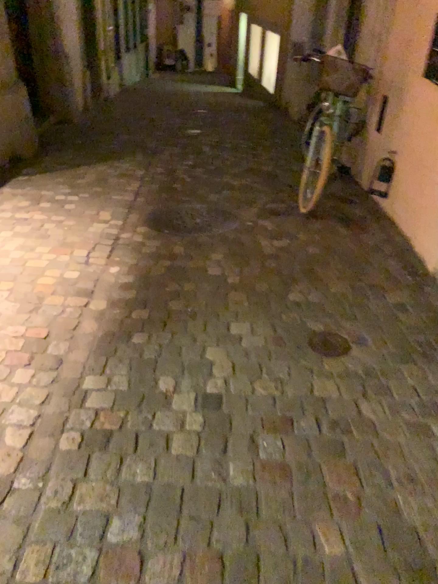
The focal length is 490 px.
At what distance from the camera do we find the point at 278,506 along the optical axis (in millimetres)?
1418

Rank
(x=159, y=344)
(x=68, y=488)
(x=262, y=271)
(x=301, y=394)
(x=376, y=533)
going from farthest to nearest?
1. (x=262, y=271)
2. (x=159, y=344)
3. (x=301, y=394)
4. (x=68, y=488)
5. (x=376, y=533)

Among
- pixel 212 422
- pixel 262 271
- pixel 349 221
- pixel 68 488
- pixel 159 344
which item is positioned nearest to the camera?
pixel 68 488

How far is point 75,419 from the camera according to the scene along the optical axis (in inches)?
66.8

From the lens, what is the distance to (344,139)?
4301 mm

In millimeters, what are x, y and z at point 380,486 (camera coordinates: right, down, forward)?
(503, 618, 1499)

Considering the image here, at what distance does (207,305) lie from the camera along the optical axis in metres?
2.44

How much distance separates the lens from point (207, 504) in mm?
1414

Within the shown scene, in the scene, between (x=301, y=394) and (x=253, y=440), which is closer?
(x=253, y=440)

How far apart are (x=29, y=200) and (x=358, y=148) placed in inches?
110

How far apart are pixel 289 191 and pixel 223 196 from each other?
60 cm

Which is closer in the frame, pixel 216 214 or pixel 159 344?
pixel 159 344

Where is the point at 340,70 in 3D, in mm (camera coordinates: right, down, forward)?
(834, -1472, 3324)

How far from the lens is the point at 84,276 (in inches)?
105

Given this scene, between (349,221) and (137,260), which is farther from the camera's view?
(349,221)

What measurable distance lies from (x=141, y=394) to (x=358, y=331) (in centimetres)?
106

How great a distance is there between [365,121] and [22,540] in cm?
401

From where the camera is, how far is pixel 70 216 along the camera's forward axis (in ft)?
11.4

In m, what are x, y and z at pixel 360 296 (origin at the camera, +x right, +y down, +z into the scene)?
(0.75, 0.06, 2.56)

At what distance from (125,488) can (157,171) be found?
370cm

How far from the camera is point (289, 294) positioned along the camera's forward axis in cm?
256

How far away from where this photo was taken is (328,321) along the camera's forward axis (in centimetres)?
233

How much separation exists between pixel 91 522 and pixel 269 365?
3.08ft
